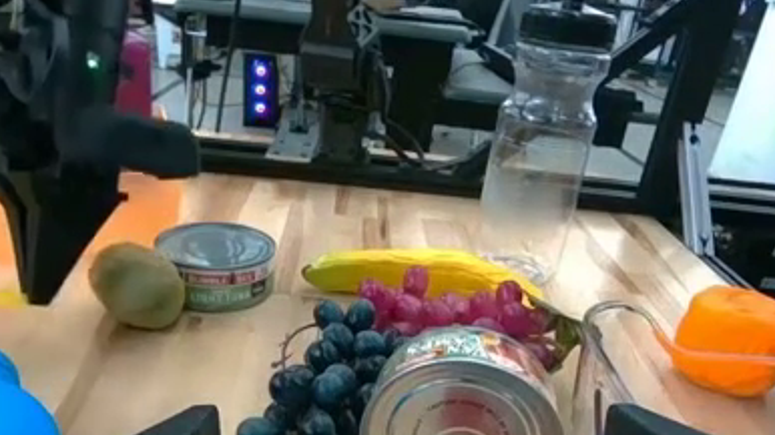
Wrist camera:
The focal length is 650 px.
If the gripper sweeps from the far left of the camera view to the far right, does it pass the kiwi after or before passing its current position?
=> before
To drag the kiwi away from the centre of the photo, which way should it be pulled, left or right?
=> left
